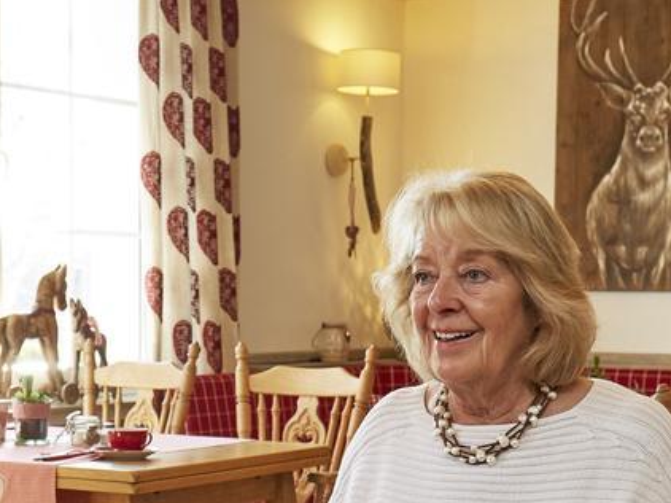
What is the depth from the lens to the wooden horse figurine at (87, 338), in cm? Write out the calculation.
Edges: (80, 299), (79, 398)
Real size parallel to the image plane ≈ 32.1 cm
Size in pixels = √((80 - 79)² + (398 - 299)²) = 99 px
Focal length ≈ 1560 px
Distance from the camera = focal length · real size / size in pixels = 1560 · 32.1 / 99 = 505.8 cm
